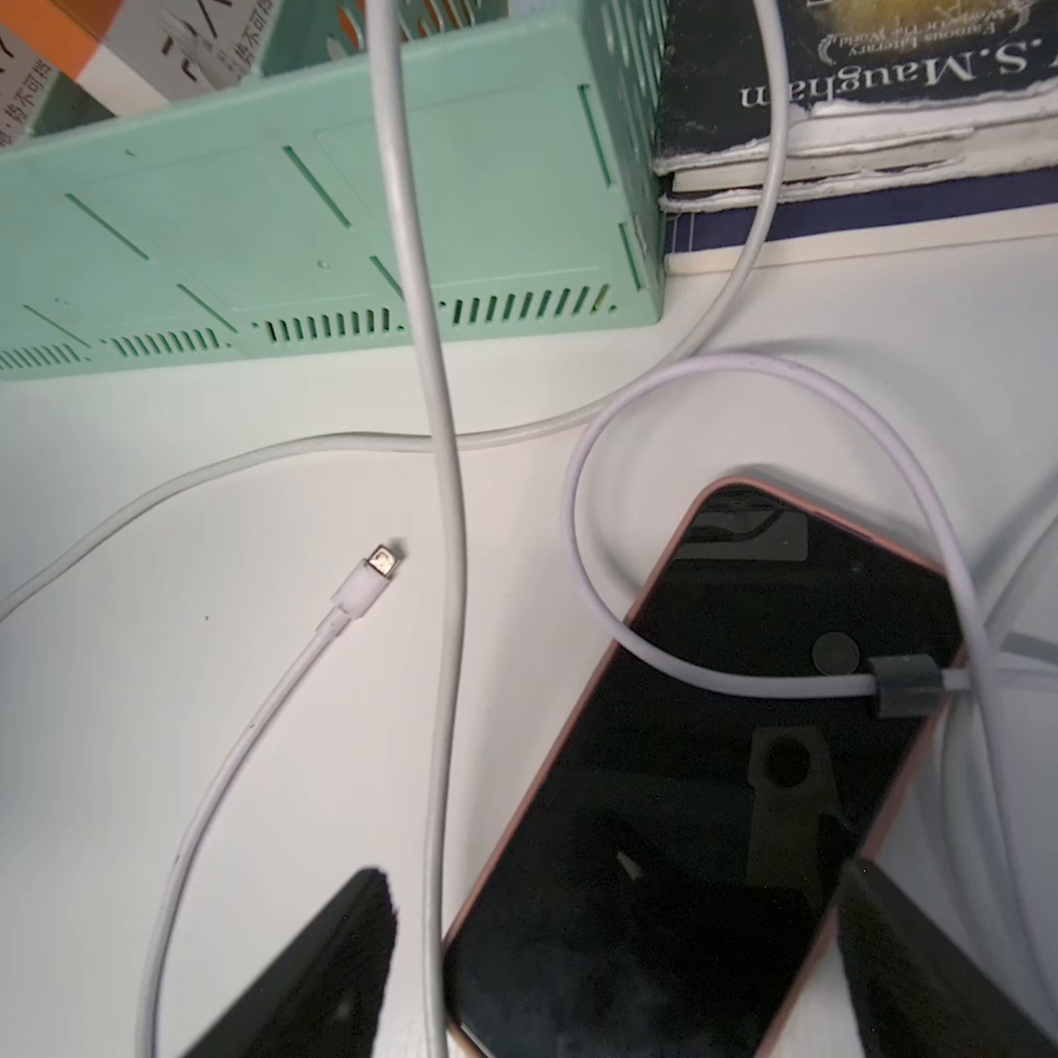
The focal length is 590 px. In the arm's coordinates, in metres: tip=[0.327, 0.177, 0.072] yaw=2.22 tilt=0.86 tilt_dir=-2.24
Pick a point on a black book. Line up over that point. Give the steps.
Black book: at (935, 90)
Spot straight below the gripper: (660, 858)
Error right in the image ≈ 0.084 m
Error up in the image ≈ 0.181 m
Image right, in the arm's axes = (cos(yaw), sin(yaw)) = (cos(2.22), sin(2.22)) = (-0.605, 0.797)
Image up, in the arm's axes = (-sin(yaw), cos(yaw)) = (-0.797, -0.605)
Move = error right * image right + error up * image up = 0.084 * (-0.605, 0.797) + 0.181 * (-0.797, -0.605) = (-0.195, -0.043) m
Goal = tip + move = (0.327, 0.177) + (-0.195, -0.043) = (0.132, 0.134) m
Length of the move = sqrt((-0.195)^2 + (-0.043)^2) = 0.200 m
Lined up before the move (within 0.02 m)? 0.200 >= 0.02, so no
